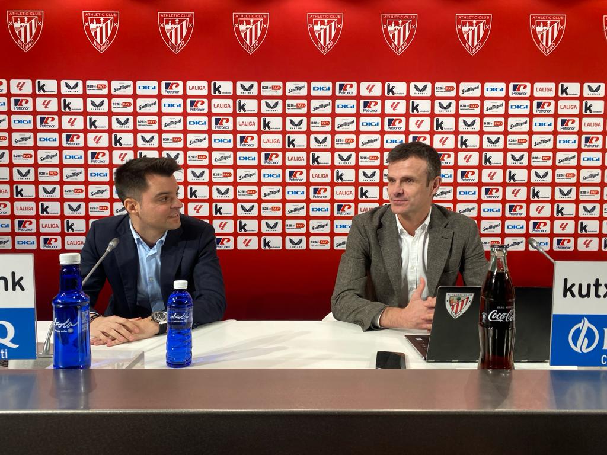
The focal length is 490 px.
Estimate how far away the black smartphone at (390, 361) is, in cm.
113.5
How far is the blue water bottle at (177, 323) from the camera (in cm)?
118.0
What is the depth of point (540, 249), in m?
1.301
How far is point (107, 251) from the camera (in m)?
1.396
